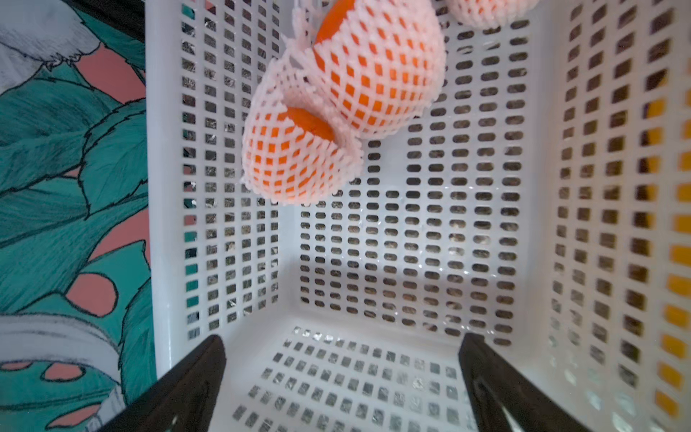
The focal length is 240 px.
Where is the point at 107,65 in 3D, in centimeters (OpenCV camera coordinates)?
(-26.0, -15.1, 27.0)

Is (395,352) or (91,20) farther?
(91,20)

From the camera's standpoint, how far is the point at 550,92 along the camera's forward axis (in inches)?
5.88

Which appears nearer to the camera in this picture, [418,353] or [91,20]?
[418,353]

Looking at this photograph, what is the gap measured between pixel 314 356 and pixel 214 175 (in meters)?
0.15

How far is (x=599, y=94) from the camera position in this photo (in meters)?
0.12

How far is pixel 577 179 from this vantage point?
0.13 meters

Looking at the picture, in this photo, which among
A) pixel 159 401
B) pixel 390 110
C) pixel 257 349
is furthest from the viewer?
pixel 257 349

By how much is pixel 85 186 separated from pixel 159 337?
0.20 m

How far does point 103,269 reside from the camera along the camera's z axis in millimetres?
255

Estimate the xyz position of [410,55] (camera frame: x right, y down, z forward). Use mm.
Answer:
(36, -73, 123)

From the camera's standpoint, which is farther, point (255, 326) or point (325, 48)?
point (255, 326)

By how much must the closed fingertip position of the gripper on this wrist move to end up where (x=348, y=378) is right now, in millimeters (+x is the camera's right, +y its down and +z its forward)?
(6, 62, 76)

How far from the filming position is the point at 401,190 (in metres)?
0.19

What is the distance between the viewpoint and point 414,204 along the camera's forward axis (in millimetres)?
193

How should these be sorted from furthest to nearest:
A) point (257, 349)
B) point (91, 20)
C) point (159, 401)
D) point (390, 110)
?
point (91, 20), point (257, 349), point (390, 110), point (159, 401)

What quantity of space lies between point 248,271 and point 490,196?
7.64 inches

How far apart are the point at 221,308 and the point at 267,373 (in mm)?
56

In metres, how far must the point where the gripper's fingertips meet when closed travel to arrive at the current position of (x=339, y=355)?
0.11

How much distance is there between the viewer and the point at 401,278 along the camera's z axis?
19.5 cm

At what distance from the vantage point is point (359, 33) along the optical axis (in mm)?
111

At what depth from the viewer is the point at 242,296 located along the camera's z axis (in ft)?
0.64

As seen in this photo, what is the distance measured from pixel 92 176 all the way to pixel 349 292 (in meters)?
0.29

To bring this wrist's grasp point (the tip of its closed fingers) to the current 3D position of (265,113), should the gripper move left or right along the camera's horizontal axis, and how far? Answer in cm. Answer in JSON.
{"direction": "left", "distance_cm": 4.1}

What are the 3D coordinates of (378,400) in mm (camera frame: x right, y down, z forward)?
(25, 116, 157)

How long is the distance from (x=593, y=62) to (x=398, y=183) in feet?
0.39

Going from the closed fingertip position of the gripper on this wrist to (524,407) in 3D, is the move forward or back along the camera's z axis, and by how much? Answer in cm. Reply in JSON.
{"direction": "back", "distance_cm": 3.3}
